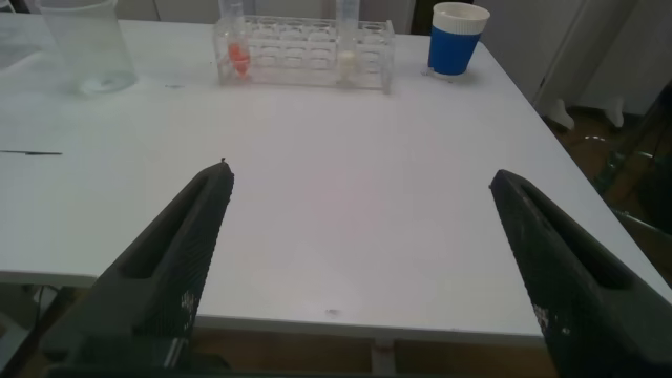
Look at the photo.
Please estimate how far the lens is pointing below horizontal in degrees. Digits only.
43

